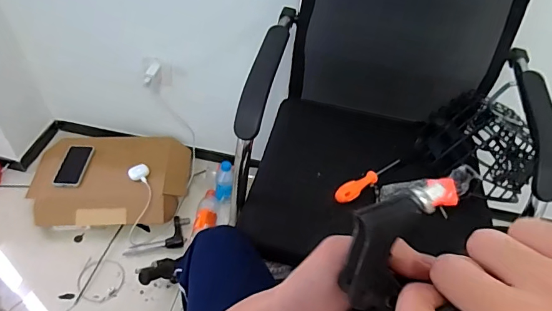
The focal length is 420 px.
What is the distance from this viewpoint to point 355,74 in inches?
39.68

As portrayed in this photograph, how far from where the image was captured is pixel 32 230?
126.1 centimetres

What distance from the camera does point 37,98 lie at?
1379 millimetres

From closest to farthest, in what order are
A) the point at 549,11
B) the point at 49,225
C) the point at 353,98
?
the point at 353,98 → the point at 49,225 → the point at 549,11

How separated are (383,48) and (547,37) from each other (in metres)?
0.83

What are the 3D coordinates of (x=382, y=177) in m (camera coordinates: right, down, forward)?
(0.217, 0.045, 0.848)

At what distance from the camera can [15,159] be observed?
1.32 meters

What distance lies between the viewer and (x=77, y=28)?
1390 mm

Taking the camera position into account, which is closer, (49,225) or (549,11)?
(49,225)

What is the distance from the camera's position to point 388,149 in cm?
92.0

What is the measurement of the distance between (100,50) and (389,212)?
1504 millimetres

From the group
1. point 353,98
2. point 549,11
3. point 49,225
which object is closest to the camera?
point 353,98

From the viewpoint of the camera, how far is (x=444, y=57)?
0.95m

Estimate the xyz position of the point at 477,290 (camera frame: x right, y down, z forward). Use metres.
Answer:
(0.092, 0.062, 0.191)

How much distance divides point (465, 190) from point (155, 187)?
2.793ft

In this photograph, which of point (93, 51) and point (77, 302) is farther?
point (93, 51)

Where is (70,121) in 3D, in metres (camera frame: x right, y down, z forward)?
(-0.745, -0.123, 1.509)

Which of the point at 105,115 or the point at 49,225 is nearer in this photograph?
the point at 49,225

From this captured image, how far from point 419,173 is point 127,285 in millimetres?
808

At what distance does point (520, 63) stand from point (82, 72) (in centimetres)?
133.5

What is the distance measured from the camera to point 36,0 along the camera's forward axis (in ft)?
4.10

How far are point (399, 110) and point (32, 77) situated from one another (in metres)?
1.15

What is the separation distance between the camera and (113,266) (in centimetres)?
115.0
